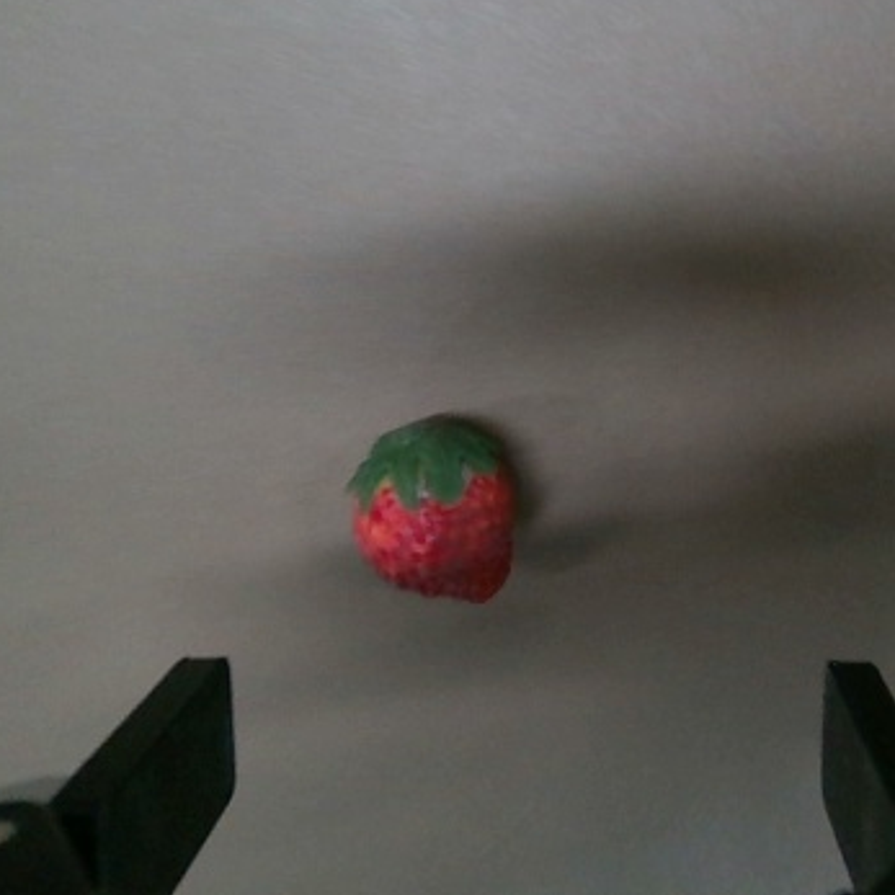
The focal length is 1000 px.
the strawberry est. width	3 centimetres.
